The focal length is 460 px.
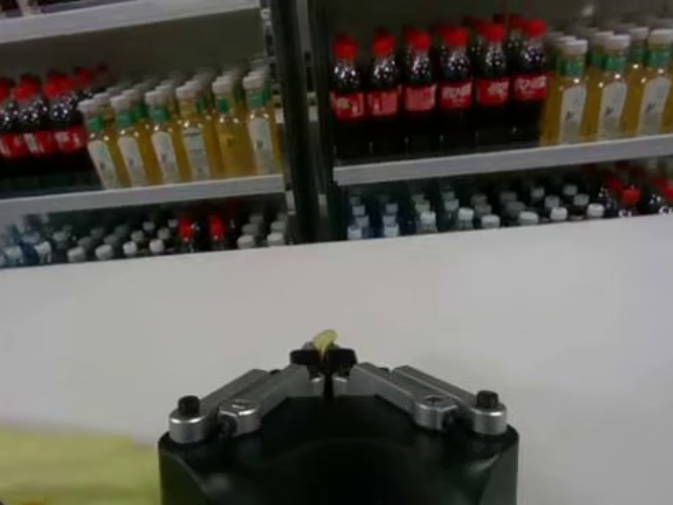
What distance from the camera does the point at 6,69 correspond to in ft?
3.929

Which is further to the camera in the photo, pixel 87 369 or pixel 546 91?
pixel 546 91

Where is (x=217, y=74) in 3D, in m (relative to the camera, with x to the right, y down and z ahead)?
(-0.312, -0.462, 1.172)

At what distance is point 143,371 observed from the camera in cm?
32.5

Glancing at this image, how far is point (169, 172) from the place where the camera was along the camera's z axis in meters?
0.979

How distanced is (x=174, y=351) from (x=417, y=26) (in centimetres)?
102.7

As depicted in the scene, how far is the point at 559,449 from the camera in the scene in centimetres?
24.5

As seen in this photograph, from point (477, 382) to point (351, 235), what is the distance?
0.756m

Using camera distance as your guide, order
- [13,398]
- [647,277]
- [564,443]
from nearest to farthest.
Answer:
[564,443], [13,398], [647,277]

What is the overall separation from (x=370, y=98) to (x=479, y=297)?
64.0 cm

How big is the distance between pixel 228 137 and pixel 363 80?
0.304 meters

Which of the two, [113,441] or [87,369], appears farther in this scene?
[87,369]

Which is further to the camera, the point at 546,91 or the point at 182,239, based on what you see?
the point at 182,239

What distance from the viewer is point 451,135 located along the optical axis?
3.099 feet

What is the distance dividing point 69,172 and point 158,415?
0.910 metres

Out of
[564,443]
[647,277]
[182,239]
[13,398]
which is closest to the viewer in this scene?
[564,443]

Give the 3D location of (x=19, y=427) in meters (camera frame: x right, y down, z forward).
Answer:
(-0.208, 0.115, 0.284)

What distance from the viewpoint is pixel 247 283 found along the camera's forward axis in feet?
1.393

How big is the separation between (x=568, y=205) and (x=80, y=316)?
1.013 meters

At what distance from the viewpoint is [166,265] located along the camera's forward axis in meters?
0.469

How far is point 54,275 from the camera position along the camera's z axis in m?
0.475

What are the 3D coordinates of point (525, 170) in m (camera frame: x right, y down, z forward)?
(0.476, -0.206, 1.175)

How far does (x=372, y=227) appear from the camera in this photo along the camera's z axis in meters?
1.110
